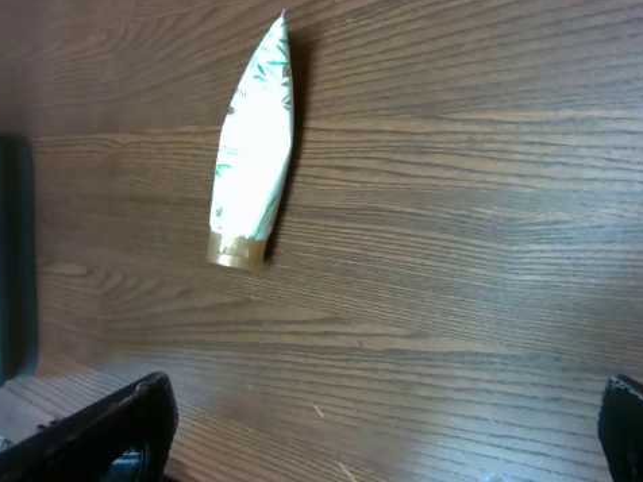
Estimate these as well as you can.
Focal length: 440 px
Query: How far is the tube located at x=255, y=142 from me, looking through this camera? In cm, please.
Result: 35.9 centimetres
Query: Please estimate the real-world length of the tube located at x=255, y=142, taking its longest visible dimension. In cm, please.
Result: 20.0 centimetres
